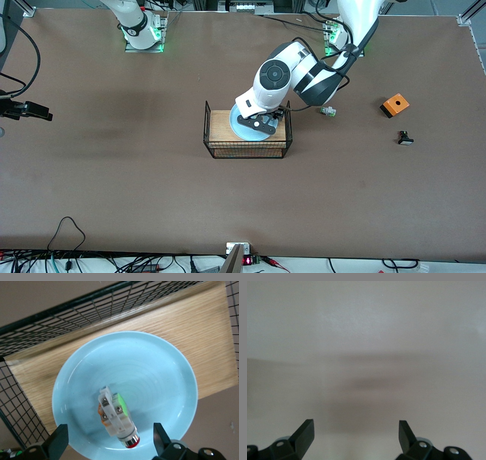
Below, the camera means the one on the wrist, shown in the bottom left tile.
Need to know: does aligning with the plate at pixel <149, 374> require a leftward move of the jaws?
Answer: No.
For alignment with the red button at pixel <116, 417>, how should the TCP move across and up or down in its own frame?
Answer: Right: 0.5 centimeters, then up: 1.1 centimeters.
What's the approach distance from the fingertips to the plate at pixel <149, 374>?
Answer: About 3.8 centimeters.
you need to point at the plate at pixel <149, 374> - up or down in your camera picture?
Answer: Up.
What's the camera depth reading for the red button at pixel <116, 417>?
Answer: About 16.4 centimeters.
